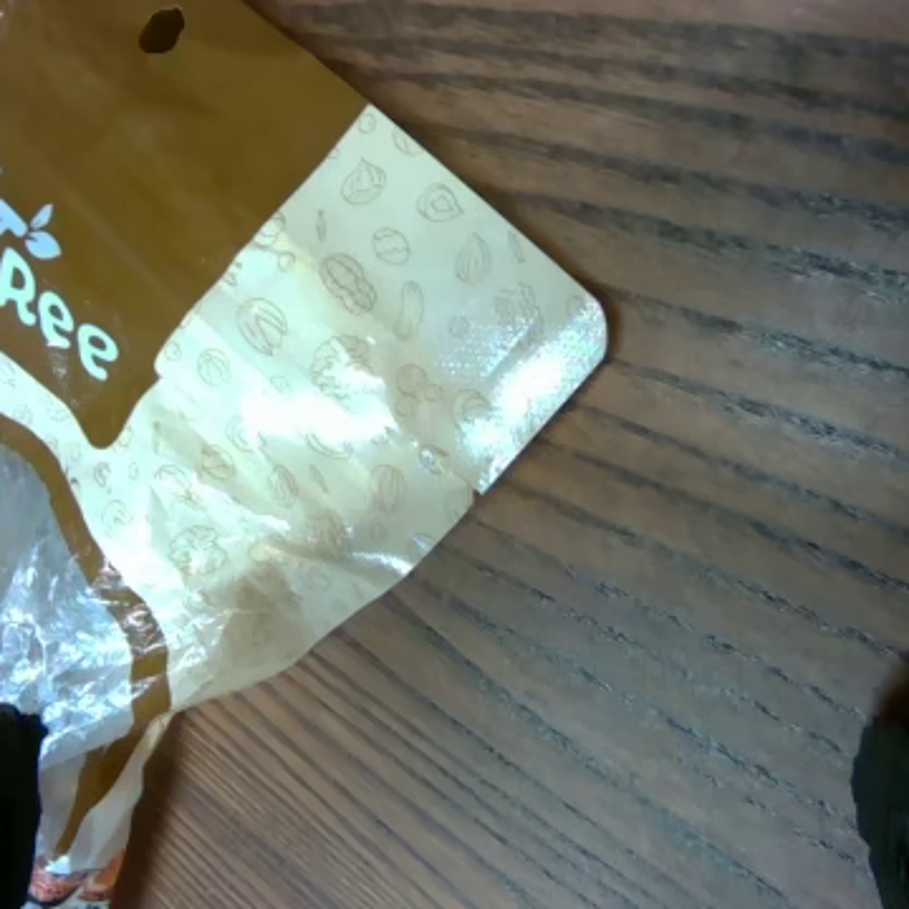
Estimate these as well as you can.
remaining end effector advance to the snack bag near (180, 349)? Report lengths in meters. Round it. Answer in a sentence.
Projected onto the approach axis, the distance from the fingertips to the snack bag near (180, 349) comes to 0.03 m.
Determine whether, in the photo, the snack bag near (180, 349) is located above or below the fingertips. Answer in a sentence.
In the photo, the snack bag near (180, 349) is above the fingertips.
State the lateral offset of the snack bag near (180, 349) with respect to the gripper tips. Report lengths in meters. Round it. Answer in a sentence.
Relative to the jaws, the side-to-side position of the snack bag near (180, 349) is 0.04 m to the left.
